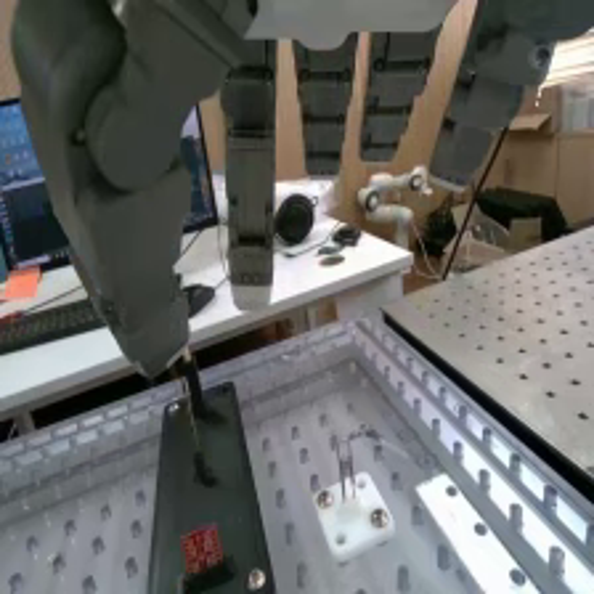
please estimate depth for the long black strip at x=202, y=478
approximately 0.264m
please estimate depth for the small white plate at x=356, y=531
approximately 0.209m
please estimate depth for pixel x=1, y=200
approximately 0.897m
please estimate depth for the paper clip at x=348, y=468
approximately 0.257m
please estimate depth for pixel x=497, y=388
approximately 0.296m
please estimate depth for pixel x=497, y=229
approximately 2.315m
